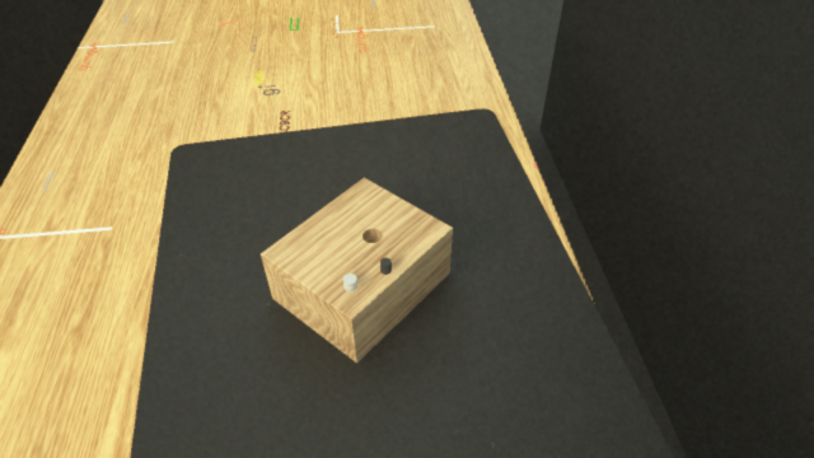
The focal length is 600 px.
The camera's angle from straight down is 45 degrees.
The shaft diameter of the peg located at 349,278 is 9 millimetres.
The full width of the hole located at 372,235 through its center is 16 millimetres.
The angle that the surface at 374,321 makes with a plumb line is 0 degrees.
